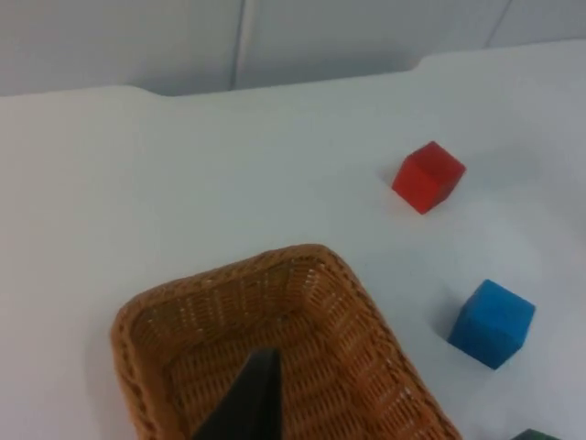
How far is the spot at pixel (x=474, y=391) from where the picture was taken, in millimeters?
around 493 mm

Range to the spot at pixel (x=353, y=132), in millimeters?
around 675 mm

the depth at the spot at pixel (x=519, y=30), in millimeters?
around 866 mm

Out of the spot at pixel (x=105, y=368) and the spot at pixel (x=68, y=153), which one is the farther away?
the spot at pixel (x=68, y=153)

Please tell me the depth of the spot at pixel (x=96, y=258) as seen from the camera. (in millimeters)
around 498 mm

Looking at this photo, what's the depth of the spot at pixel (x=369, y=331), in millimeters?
around 445 mm

